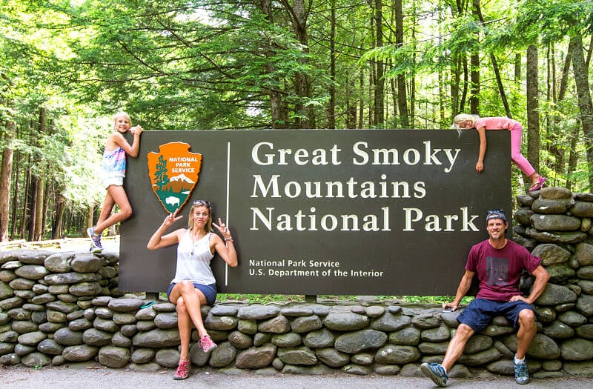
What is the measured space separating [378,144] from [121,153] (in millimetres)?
2814

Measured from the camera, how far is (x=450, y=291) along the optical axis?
14.7 feet

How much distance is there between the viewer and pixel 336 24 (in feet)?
38.7

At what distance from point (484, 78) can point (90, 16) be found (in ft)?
36.9

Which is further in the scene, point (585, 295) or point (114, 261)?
point (114, 261)

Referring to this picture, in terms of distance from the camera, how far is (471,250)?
4.27m

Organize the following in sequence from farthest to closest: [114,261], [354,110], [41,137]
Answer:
[41,137]
[354,110]
[114,261]

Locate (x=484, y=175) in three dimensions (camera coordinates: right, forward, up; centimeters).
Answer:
(197, 454, 20)

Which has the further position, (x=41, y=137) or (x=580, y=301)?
(x=41, y=137)

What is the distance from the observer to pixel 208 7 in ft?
27.8

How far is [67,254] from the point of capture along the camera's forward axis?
4672 millimetres

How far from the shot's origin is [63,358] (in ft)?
14.5

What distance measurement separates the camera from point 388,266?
14.9 ft

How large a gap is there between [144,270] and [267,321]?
1.51 meters

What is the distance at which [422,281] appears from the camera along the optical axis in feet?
14.8

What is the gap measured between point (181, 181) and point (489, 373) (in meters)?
3.61

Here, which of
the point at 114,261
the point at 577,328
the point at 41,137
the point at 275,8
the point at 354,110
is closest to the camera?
the point at 577,328

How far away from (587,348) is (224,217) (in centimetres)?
374

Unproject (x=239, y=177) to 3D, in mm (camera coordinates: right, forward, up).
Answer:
(-627, 4719, 186)

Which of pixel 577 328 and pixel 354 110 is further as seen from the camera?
pixel 354 110

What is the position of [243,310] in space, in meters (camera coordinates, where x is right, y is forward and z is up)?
(-0.53, 4.29, -1.15)

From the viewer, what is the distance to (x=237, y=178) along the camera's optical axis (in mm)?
4715

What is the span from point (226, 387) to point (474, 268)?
261 centimetres
